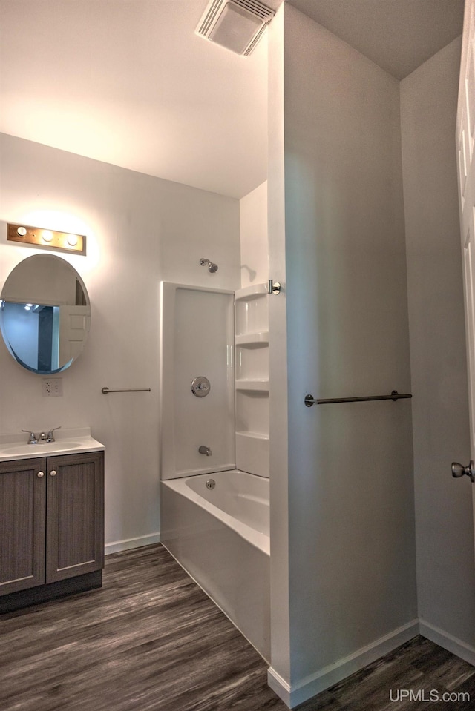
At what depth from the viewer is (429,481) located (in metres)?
1.88

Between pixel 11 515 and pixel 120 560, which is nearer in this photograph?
pixel 11 515

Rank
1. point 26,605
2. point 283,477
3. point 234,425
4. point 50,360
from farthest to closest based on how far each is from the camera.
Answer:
point 234,425 → point 50,360 → point 26,605 → point 283,477

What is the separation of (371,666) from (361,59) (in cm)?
275

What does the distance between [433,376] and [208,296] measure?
197 cm

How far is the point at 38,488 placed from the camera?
2.17 meters

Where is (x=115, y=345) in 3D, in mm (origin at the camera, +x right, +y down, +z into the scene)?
(-896, -76, 2902)

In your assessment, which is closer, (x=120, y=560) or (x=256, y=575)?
(x=256, y=575)

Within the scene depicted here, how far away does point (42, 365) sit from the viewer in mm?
2564

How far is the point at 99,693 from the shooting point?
1531 millimetres

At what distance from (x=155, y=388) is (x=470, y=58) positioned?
2.58 meters

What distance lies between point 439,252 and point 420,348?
46 cm

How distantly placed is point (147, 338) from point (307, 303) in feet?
5.69

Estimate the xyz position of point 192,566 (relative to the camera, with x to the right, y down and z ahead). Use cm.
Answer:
(-28, 130, 244)

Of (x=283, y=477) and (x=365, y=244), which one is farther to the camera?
(x=365, y=244)

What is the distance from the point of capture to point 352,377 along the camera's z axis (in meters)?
1.75

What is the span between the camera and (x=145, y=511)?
294 cm

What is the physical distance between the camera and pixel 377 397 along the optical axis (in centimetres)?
176

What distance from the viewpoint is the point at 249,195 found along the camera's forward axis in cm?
345

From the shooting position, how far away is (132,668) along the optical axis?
5.48ft

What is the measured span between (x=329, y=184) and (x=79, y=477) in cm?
204

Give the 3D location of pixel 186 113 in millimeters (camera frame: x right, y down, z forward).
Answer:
(-303, -1448, 2359)

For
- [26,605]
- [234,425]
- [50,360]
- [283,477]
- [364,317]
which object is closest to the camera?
[283,477]
